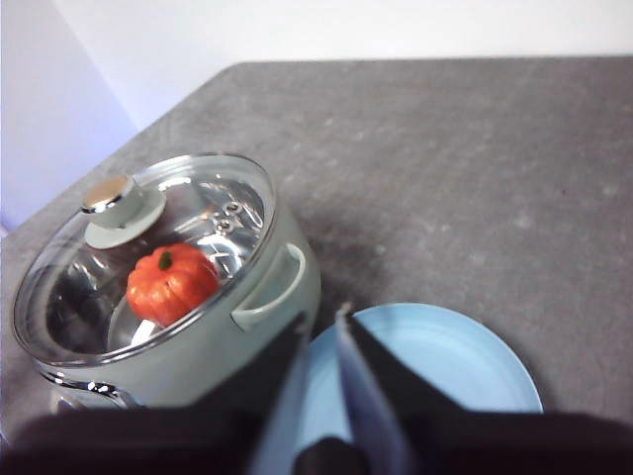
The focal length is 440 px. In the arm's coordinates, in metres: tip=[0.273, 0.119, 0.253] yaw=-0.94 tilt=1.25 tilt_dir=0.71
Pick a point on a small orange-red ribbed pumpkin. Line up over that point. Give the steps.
Small orange-red ribbed pumpkin: pixel (172, 281)
Going straight down, the gripper lands: below the image
Error right in the image ≈ -0.172 m
Error up in the image ≈ 0.190 m
Image right, in the arm's axes = (cos(yaw), sin(yaw)) = (cos(-0.94), sin(-0.94)) = (0.590, -0.808)
Image up, in the arm's axes = (-sin(yaw), cos(yaw)) = (0.808, 0.590)
Move = error right × image right + error up × image up = -0.172 × (0.590, -0.808) + 0.190 × (0.808, 0.590) = (0.052, 0.251) m
Goal = tip + move = (0.273, 0.119) + (0.052, 0.251) = (0.325, 0.370) m
Distance to move = √(0.052² + 0.251²) = 0.256 m
Lined up before moving (within 0.02 m)? 0.256 ≥ 0.02, so no
